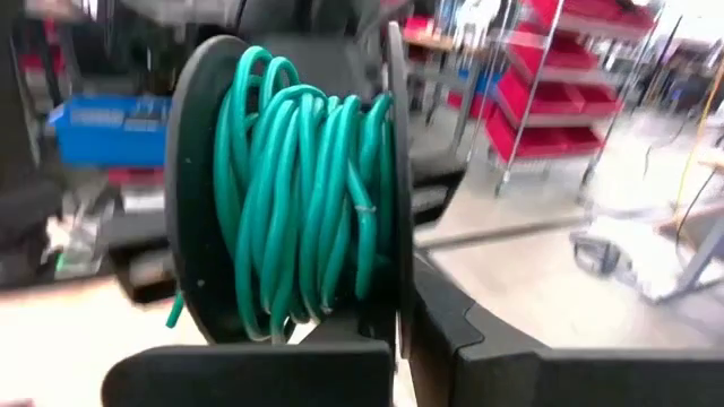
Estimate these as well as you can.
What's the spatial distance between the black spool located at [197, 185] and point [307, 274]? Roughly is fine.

That's roughly 3 centimetres.

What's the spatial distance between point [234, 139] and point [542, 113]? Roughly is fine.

That's roughly 301 centimetres.

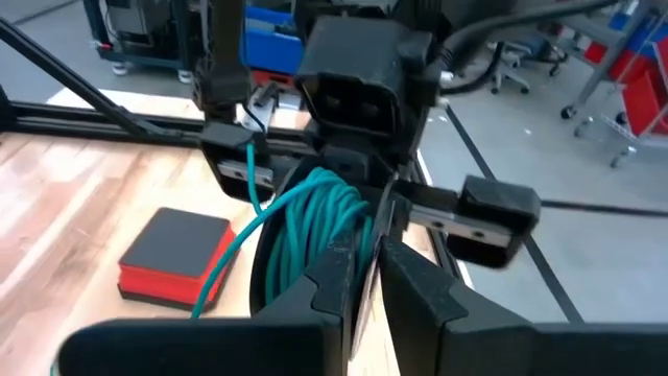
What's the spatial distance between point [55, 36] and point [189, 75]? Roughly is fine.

That's roughly 127 centimetres.

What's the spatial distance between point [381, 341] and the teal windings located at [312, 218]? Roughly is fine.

That's roughly 32 centimetres.

